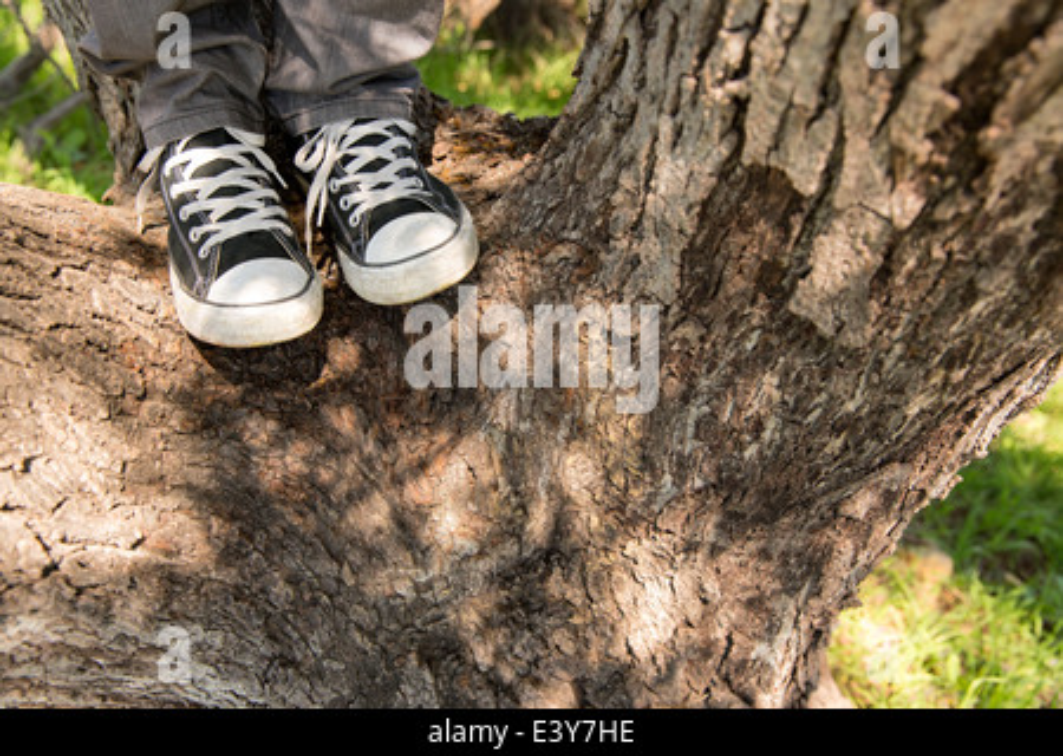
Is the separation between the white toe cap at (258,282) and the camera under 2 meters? yes
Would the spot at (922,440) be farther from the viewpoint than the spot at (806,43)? yes
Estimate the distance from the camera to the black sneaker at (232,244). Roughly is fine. 0.78 meters
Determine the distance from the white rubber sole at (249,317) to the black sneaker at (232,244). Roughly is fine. 0.06 meters
